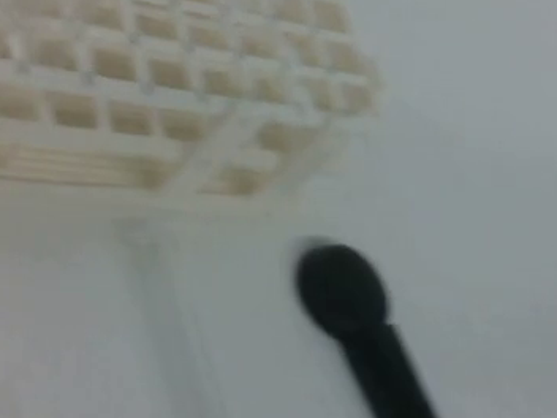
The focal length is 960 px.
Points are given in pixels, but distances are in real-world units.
The spot at pixel (92,369) and the spot at pixel (113,214) sit about 2.2in from each other.
The Euclidean distance from the spot at pixel (46,333) to the spot at pixel (503,260) measures 7.9in.
Weighing the spot at pixel (253,262) against the spot at pixel (503,260) for camera distance, the nearer is the spot at pixel (253,262).
The spot at pixel (46,333) lies at roughly 11.2in from the camera.
Comparing the spot at pixel (481,353) with the spot at pixel (113,214), the nearer to the camera is the spot at pixel (113,214).
